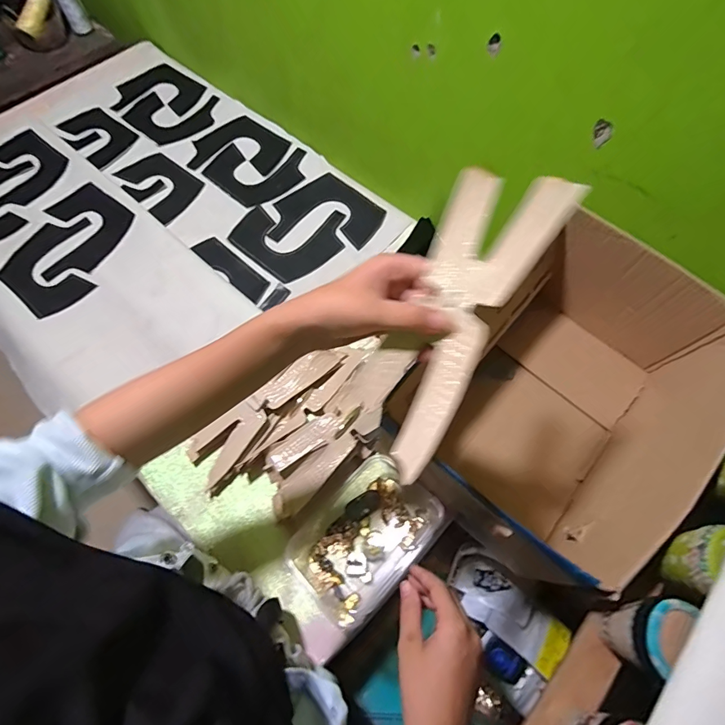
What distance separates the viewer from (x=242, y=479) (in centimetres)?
55.6

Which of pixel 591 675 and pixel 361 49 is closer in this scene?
pixel 591 675

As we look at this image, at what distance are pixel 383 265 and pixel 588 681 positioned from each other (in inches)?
15.53

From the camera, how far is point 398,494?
20.74 inches

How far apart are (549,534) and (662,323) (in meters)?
0.306

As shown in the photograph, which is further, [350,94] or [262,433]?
[350,94]

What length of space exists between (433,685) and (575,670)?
0.155m

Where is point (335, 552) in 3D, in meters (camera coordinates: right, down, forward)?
(-0.033, 0.234, 0.502)

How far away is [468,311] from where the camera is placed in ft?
0.892

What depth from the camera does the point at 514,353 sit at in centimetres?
59.5

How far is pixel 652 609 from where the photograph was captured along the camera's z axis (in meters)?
0.304

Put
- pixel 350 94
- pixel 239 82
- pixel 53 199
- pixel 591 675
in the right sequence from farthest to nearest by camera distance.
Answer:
pixel 239 82, pixel 53 199, pixel 350 94, pixel 591 675

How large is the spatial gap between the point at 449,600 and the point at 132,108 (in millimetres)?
1124

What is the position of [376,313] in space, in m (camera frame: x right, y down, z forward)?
(0.009, -0.032, 0.269)

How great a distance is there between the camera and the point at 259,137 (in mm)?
856

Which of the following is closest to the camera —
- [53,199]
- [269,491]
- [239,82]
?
[269,491]

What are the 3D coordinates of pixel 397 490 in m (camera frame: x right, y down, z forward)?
(0.045, 0.166, 0.530)

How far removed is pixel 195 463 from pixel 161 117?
0.785m

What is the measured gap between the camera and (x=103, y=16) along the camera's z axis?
43.67 inches

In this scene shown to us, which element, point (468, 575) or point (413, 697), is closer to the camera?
point (413, 697)

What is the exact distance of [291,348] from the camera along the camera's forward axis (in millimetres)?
312

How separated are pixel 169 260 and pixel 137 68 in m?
0.618

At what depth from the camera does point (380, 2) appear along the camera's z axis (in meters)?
0.513
